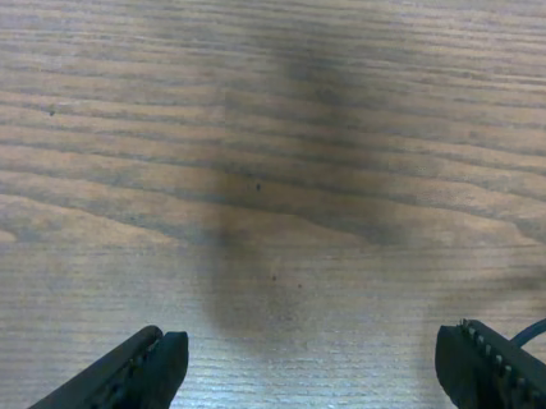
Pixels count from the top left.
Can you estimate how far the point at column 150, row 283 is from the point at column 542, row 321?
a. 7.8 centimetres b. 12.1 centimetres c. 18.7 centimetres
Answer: c
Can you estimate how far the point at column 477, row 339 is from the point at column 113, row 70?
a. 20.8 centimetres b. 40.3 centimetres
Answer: a
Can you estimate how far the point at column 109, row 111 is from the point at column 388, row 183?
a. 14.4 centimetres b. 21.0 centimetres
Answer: a
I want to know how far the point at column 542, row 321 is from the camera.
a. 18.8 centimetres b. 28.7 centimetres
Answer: a
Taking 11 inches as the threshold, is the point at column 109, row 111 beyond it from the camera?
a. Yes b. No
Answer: b
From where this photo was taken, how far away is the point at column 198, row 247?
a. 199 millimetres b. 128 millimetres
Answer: a
